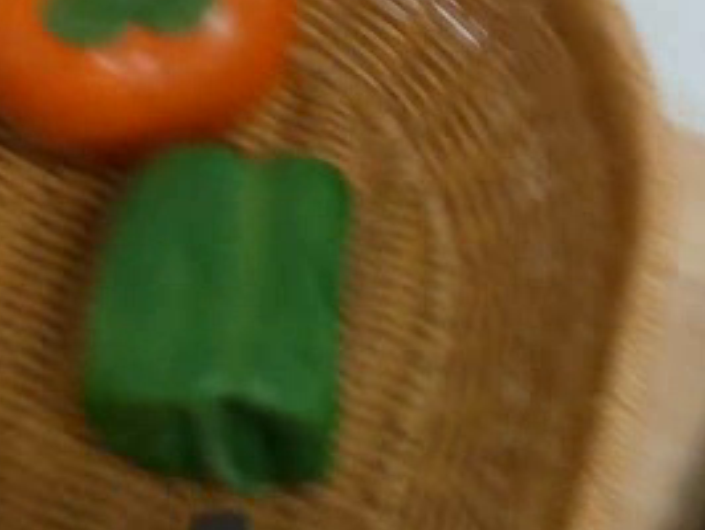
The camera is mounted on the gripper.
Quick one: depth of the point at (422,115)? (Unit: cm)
The point at (422,115) sits about 45.6 centimeters away.

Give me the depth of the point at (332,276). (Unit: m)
Roughly 0.385 meters.

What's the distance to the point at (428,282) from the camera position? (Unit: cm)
It's 44.5 centimeters away.

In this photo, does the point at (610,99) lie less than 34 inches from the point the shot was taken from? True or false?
true

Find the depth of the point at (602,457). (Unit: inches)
I'd estimate 14.0 inches.

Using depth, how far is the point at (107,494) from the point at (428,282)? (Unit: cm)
Approximately 10.6 centimeters.

